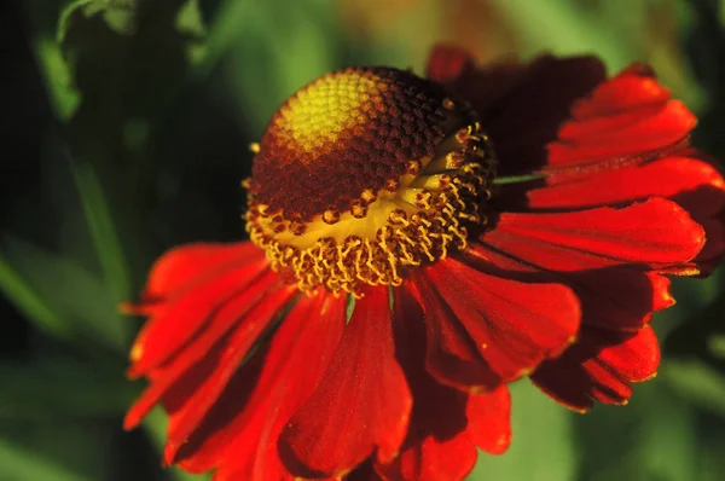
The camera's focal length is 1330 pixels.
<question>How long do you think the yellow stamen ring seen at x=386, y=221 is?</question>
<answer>1.7 centimetres</answer>
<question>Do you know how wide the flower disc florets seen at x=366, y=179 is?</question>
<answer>1.8 centimetres</answer>
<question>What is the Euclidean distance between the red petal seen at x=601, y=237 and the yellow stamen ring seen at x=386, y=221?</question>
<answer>1.5 centimetres</answer>
